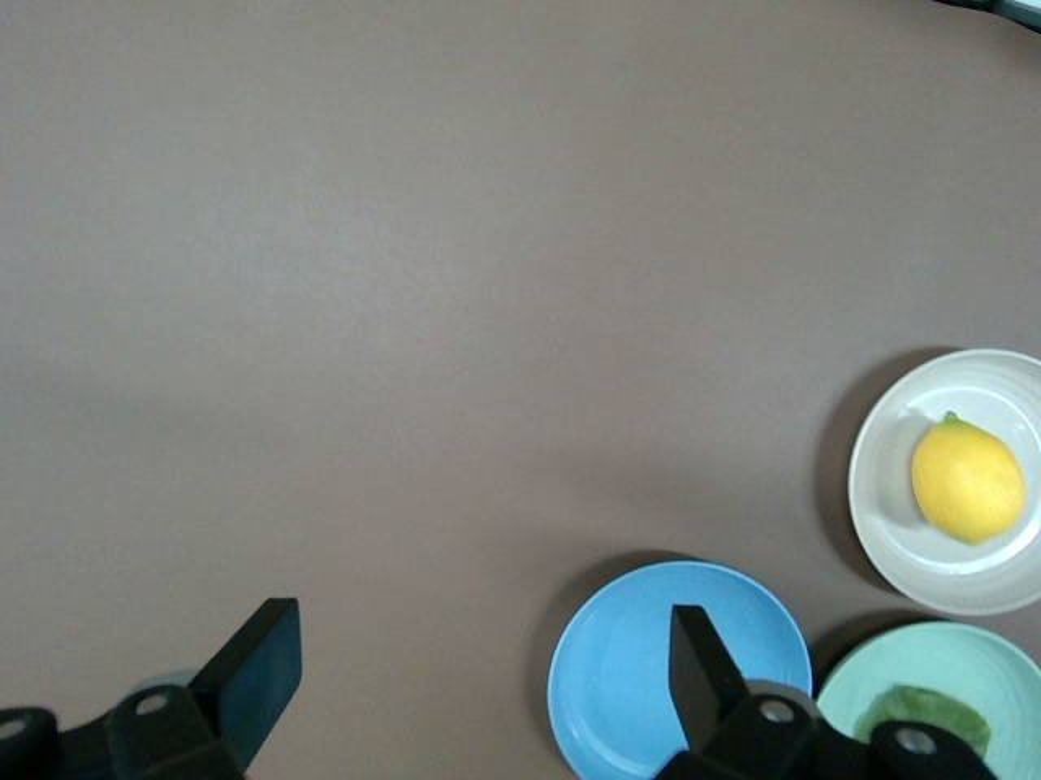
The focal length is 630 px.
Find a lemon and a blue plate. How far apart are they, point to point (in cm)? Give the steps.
Lemon: at (966, 478), depth ~ 43.0 cm
Blue plate: at (618, 683), depth ~ 48.2 cm
Offset in the image plane ~ 28.4 cm
Depth offset = 48.2 - 43.0 = 5.2 cm
Total distance = sqrt(offset in the image plane**2 + depth offset**2) = sqrt(28.4**2 + 5.2**2) = 28.9 cm
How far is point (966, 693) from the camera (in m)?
0.49
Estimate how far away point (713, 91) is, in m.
0.47
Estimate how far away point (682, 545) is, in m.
0.48
